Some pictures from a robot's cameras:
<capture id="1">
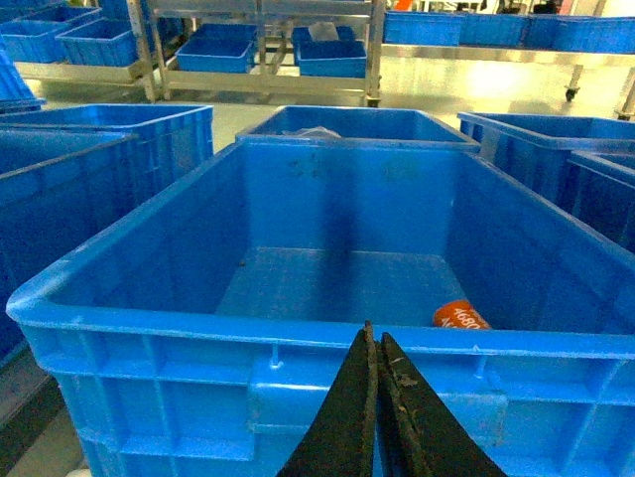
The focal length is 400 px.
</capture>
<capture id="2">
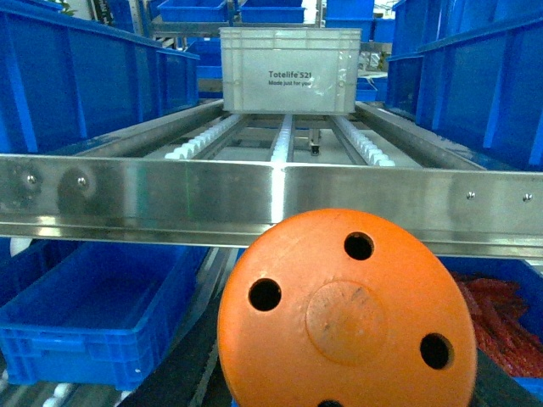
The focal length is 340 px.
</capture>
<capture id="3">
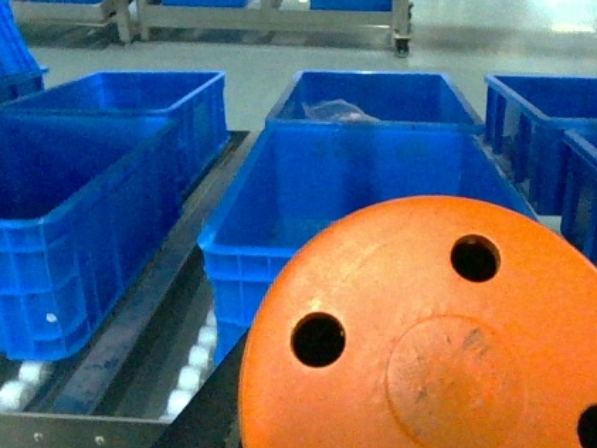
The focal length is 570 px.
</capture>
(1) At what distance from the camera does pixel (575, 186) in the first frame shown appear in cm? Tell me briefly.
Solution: Roughly 54.0 centimetres.
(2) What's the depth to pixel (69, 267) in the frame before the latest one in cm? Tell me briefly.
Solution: Close to 90.5 centimetres.
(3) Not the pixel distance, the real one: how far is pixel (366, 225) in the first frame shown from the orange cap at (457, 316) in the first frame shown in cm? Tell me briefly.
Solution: Just about 23.4 centimetres.
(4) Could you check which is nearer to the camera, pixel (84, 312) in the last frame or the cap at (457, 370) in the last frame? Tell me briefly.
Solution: The cap at (457, 370) in the last frame is nearer.
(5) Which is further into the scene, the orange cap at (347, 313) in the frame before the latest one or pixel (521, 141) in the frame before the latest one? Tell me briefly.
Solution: The farther one is pixel (521, 141) in the frame before the latest one.
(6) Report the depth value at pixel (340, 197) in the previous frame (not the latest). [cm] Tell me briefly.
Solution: That's 34.5 centimetres.
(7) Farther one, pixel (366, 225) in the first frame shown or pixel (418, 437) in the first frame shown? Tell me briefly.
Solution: Pixel (366, 225) in the first frame shown is farther.
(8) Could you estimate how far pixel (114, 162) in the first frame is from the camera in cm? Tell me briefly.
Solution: 52.5 centimetres, roughly.
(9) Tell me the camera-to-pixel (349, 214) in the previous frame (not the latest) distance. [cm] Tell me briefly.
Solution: The depth is 7.0 centimetres.
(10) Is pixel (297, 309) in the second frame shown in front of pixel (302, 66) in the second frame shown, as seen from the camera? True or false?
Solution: true
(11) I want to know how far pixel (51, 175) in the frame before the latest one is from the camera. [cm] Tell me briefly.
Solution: It's 35.1 centimetres away.
